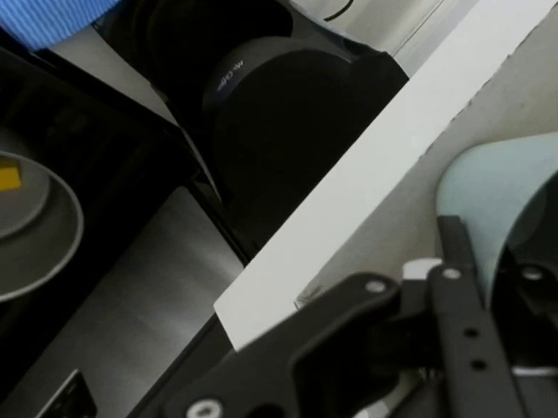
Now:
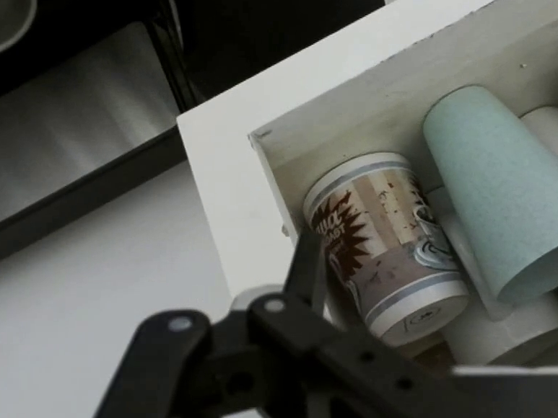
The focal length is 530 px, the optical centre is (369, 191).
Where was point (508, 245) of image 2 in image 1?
out of view
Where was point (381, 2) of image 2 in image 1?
[403, 78]
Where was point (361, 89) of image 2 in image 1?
[410, 197]
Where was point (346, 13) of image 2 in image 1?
[370, 103]
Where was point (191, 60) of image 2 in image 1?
[232, 212]
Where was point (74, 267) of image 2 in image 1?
out of view
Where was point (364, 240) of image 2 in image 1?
hidden
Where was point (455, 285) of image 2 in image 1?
out of view
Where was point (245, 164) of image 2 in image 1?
hidden
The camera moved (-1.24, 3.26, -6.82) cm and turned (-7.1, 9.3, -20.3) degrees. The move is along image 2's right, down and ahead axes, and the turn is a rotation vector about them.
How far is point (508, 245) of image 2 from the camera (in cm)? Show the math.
In image 1: out of view, so can't triangulate
Depth ≈ 29.4 cm
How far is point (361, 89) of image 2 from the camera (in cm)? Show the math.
In image 1: (410, 197)
Lens distortion: small
Corrected for the turn = (410, 197) rotated by (7.1, -9.3, 20.3) degrees = (332, 131)
Shift in y = 131 - 89 = 42 px
Pixels from centre = 131 - 191 = -60 px
Depth = (focal length × move down - pixels from centre × move ahead) / shift = (530 × 3.26 - (-60) × (-6.82)) / 42 = (1727.8 - 409.2) / 42 = 1318.6 / 42 = 31.4 cm
